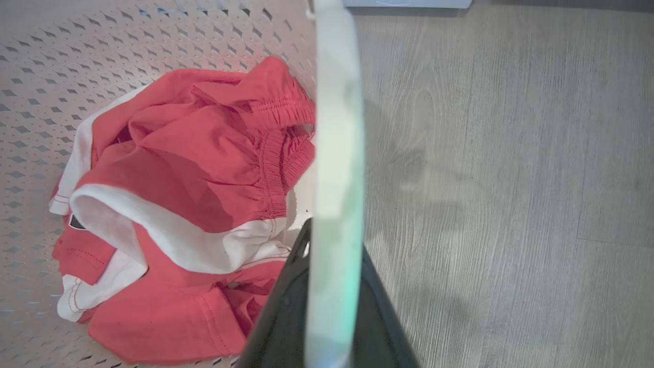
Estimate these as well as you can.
the spot at (466,206) depth from viewpoint (centimetres) = 39.7
the spot at (399,141) observed depth (centimetres) = 41.5
viewer distance to the spot at (398,218) (centimetres) = 40.8
the spot at (207,31) distance to camera (centimetres) = 16.9
the spot at (85,32) distance to camera (centimetres) = 17.1
depth reading for the spot at (505,30) (centimetres) = 40.1
